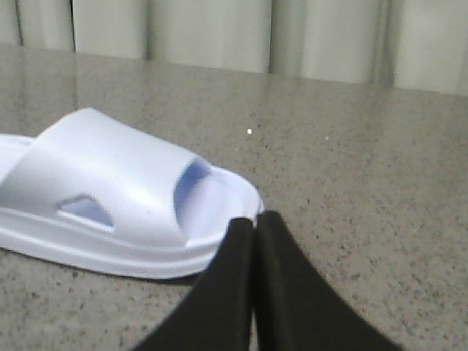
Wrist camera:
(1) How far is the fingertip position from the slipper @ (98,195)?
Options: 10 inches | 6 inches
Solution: 6 inches
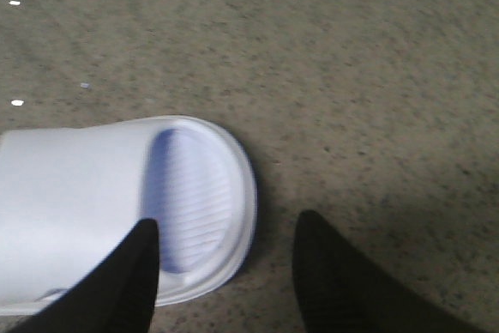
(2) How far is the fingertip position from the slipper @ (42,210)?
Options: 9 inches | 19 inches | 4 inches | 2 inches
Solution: 4 inches
